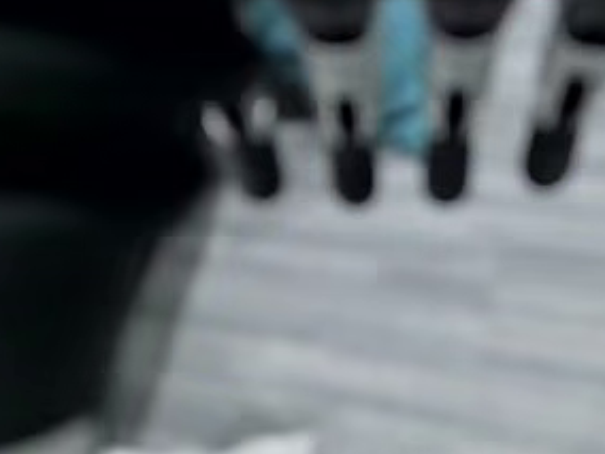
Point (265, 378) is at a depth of 67.3 cm.
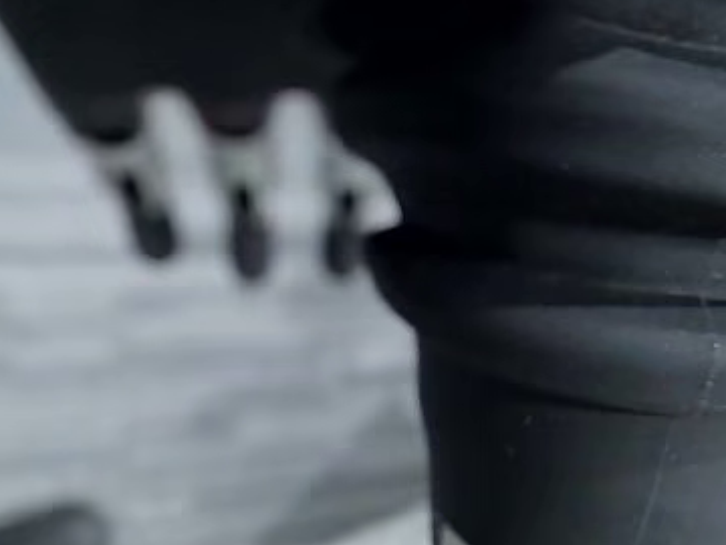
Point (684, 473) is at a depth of 8.0 cm.
